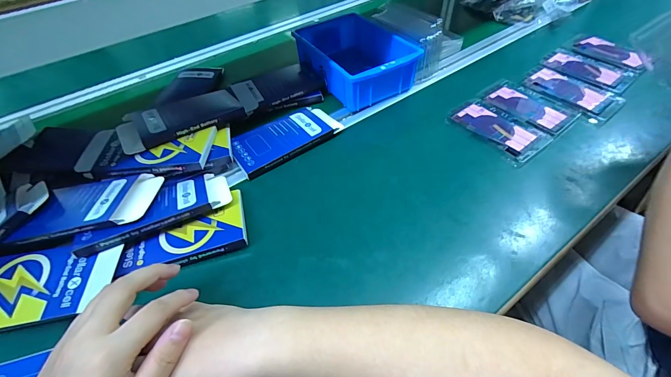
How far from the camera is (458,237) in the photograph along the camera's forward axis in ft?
1.14

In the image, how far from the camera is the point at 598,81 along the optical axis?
19.63 inches

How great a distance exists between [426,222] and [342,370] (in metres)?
0.20

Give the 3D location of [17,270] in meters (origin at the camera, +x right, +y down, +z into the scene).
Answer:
(-0.313, 0.081, 0.308)

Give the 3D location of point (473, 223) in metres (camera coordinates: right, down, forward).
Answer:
(0.155, 0.040, 0.357)

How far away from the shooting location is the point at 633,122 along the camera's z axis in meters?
0.44

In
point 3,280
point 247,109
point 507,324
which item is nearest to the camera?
point 507,324

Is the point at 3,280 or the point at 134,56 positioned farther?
the point at 134,56

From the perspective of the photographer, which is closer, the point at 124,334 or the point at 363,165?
the point at 124,334

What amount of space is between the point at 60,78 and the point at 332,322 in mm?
925

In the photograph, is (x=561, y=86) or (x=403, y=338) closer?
(x=403, y=338)

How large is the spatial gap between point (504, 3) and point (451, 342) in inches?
28.01

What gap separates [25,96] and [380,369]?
0.92 meters

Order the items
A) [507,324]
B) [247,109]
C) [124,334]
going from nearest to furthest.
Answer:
[124,334] < [507,324] < [247,109]

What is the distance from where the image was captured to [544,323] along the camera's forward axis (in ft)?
1.68

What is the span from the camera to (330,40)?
1.942ft

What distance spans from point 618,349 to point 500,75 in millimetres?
442

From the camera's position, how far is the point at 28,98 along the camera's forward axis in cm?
70.5

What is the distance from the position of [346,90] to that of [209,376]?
387 mm

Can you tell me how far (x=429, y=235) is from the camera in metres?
0.35

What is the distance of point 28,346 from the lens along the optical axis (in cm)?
29.7

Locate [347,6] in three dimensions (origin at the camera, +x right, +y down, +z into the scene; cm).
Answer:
(2.8, -44.6, 77.3)

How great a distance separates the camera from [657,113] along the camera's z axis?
44.3cm
